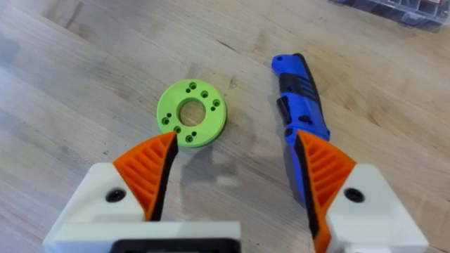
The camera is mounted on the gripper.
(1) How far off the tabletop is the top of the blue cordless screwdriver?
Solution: ~5.2 centimeters.
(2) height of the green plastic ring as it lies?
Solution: ~2.3 centimeters.
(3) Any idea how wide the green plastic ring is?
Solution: ~8.6 centimeters.
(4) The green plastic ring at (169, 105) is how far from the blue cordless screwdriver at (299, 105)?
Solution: ~15.7 centimeters.
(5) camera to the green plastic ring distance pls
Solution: ~32.3 centimeters.
